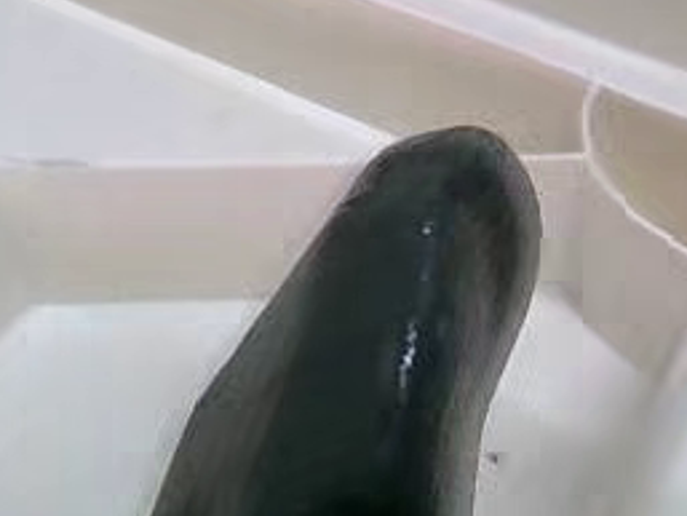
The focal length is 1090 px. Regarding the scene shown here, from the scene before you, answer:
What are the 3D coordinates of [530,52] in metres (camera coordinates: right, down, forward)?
(0.030, -0.034, 0.173)

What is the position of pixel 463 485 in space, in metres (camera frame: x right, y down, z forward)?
(0.008, 0.014, 0.070)

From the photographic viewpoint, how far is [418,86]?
180 millimetres

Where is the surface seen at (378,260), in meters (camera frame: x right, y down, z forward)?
(0.002, 0.000, 0.072)

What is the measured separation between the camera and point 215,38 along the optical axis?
199mm

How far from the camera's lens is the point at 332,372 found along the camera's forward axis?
2.57 inches

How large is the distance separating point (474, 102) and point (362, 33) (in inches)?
0.98

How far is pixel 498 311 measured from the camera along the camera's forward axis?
0.272 feet

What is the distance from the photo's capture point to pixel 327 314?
6.9cm

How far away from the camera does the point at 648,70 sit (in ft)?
0.582

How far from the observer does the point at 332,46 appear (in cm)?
18.8

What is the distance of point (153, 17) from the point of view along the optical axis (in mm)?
205

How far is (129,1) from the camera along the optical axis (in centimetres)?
20.7
